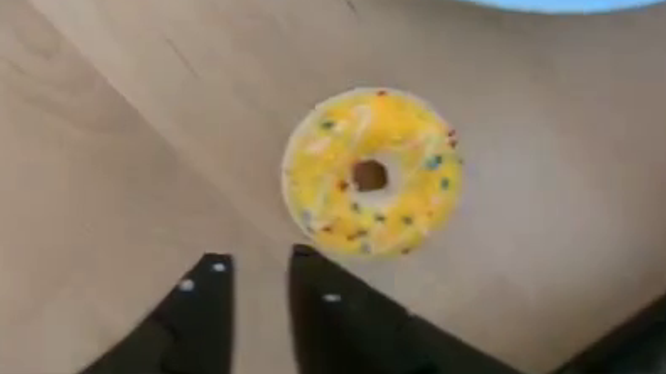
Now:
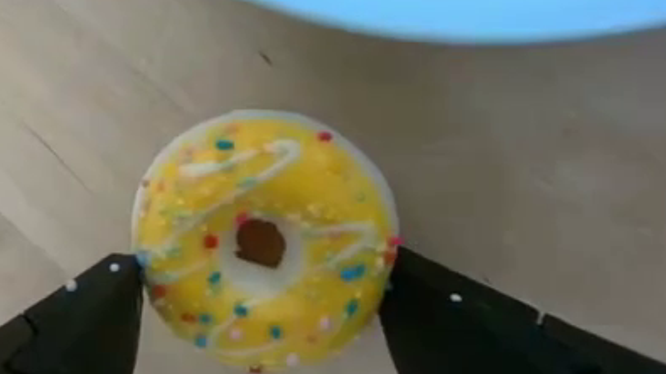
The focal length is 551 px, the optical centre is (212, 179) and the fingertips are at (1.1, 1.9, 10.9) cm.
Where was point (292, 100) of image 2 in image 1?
[362, 37]
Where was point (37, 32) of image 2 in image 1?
out of view
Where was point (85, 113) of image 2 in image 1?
[216, 33]
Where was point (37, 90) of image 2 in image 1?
[180, 11]
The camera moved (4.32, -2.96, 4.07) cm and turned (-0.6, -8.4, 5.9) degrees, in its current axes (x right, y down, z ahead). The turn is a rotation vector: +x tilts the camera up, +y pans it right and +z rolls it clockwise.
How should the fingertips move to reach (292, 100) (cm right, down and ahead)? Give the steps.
Match in image 1: (362, 37)
Lens distortion: small
Corrected for the turn = (362, 37) rotated by (0.6, 8.4, -5.9) degrees = (437, 4)
Shift in x = 437 - 292 = 145 px
Pixels from centre = 437 - 212 = 225 px
Depth = (focal length * move right - pixels from centre * move ahead) / shift = (551 * 4.32 - 225 * 4.07) / 145 = (2380.32 - 915.75) / 145 = 1464.57 / 145 = 10.1 cm
Right of the camera = (x - centre x) * depth / focal length = (292 - 212) * 10.1 / 551 = 1.5 cm
Down from the camera = (y - centre y) * depth / focal length = (100 - 179) * 10.1 / 551 = -1.4 cm
From the fingertips = (right, down, depth) - fingertips = (1.5, -1.4, 10.1) - (1.1, 1.9, 10.9) = (0.4, -3.3, -0.8) cm
Would the fingertips close on that exact spot? no
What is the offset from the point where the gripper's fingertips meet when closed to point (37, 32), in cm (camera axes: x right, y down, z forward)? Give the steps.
Match in image 1: out of view, so can't triangulate
Depth by eye: about 10.5 cm
Right of the camera = (x - centre x) * depth / focal length = (37 - 212) * 10.5 / 551 = -3.3 cm
Down from the camera = (y - centre y) * depth / focal length = (32 - 179) * 10.5 / 551 = -2.8 cm
From the fingertips = (right, down, depth) - fingertips = (-3.3, -2.8, 10.5) - (1.1, 1.9, 10.9) = (-4.4, -4.7, -0.4) cm
Would the fingertips close on that exact spot? no
